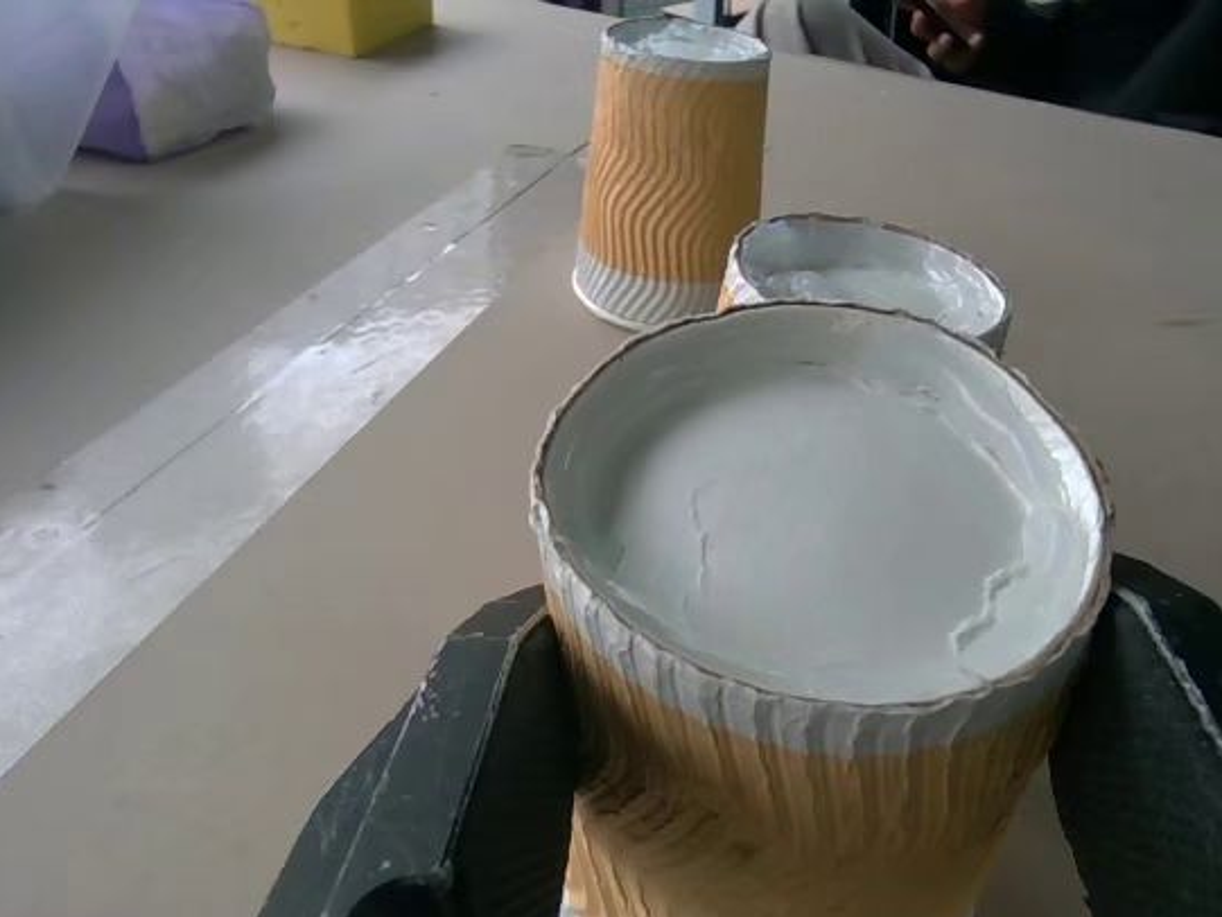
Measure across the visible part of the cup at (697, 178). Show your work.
Real size ~ 5.5 cm
Endpoints: (587, 166), (759, 186)
Size in the image = sqrt((759 - 587)**2 + (186 - 166)**2) = 173 px
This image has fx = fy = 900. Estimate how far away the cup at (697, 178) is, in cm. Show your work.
Depth = focal length * real size / size in the image = 900 * 5.5 / 173 = 28.6 cm
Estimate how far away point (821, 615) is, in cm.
7.9
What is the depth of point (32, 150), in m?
0.302
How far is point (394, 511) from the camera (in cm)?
21.9
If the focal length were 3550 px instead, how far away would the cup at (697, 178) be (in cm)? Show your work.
Depth = focal length * real size / size in the image = 3550 * 5.5 / 173 = 112.9 cm
